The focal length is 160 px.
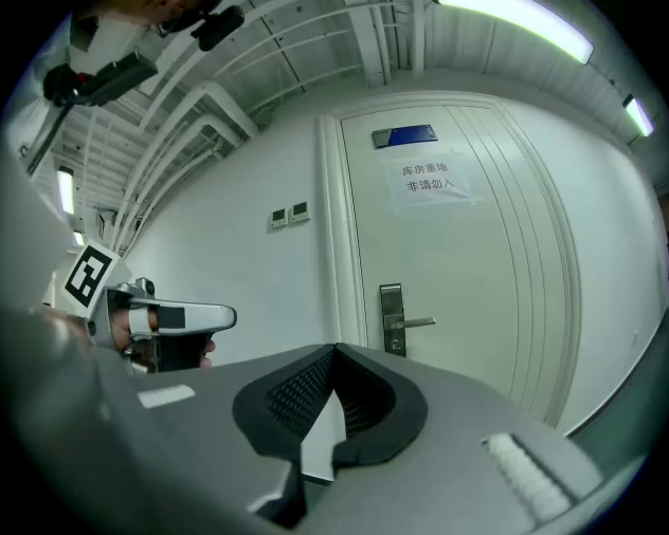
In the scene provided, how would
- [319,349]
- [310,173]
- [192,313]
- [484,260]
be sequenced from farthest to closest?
[310,173]
[484,260]
[192,313]
[319,349]

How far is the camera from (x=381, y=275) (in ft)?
1.75

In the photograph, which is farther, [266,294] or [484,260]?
[266,294]

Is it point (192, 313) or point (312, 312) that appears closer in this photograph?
point (192, 313)

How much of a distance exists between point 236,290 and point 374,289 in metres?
0.67

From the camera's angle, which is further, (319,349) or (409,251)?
(409,251)

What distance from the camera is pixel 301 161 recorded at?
2.268ft

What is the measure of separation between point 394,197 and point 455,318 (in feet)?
1.56

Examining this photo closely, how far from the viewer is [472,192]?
1.446 feet

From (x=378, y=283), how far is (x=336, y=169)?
0.49 m

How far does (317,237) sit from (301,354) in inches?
22.10

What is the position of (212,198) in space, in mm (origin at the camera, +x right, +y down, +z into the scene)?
(-875, -496, 929)

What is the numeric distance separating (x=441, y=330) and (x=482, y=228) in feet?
1.23

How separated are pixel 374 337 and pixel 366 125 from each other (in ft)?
3.06

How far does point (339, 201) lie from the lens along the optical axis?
59.0 cm

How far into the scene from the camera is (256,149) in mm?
830

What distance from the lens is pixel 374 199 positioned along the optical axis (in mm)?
566

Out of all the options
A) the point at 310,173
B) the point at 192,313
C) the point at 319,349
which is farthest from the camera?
the point at 310,173

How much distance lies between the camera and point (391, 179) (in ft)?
1.80

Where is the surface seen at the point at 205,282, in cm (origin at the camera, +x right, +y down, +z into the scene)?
(-81.0, 9.7, 84.8)

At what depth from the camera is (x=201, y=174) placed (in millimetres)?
1067

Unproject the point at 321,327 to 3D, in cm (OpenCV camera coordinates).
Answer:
(-5.0, 22.5, 57.7)

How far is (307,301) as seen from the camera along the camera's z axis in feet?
1.99
